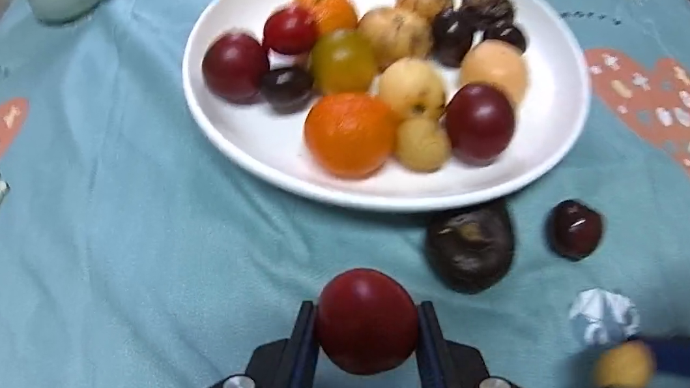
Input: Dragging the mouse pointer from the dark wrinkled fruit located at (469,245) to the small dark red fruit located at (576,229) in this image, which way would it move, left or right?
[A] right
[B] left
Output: A
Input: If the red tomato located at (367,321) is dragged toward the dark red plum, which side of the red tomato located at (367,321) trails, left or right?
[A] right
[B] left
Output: B
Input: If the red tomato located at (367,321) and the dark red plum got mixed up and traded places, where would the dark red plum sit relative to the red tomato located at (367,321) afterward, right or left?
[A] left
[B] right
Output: A
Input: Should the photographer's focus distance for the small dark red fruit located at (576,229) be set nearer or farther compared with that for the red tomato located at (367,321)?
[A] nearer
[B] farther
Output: B
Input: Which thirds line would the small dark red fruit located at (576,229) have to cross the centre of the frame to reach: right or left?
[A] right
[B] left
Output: B
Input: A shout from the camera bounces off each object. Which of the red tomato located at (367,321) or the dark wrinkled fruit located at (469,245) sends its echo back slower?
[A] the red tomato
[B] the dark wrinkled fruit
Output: B
